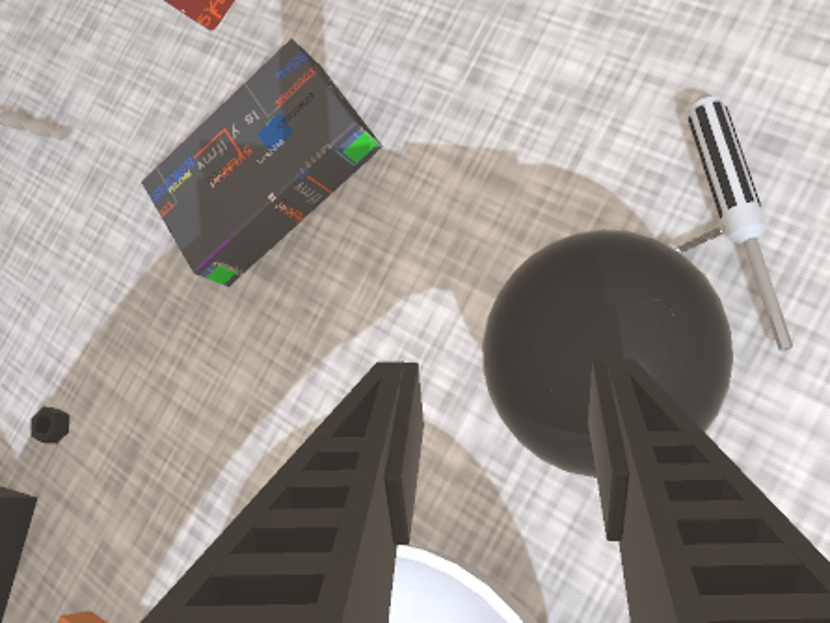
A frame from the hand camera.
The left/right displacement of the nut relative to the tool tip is 18.7 cm to the left.
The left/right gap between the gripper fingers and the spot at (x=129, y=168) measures 16.1 cm to the left.
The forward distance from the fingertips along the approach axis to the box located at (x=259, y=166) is 16.3 cm.
